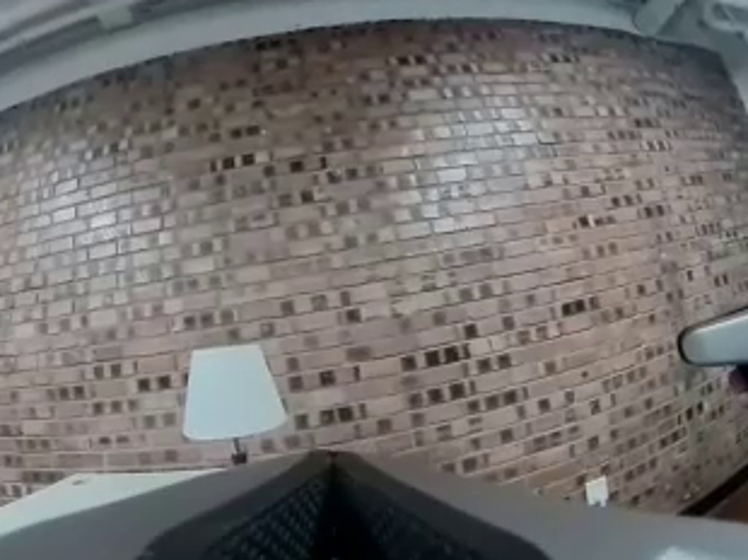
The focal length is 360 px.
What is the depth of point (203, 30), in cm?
139.5
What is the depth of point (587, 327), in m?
1.145
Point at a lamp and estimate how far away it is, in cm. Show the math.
Location: (228, 401)
Opposite edges: (187, 404), (281, 404)
Size in pixels = 281 - 187 = 94 px
Actual size ≈ 18.4 cm
Distance = focal length × actual size / size in pixels = 360 × 18.4 / 94 = 70.5 cm
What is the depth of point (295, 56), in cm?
135.8
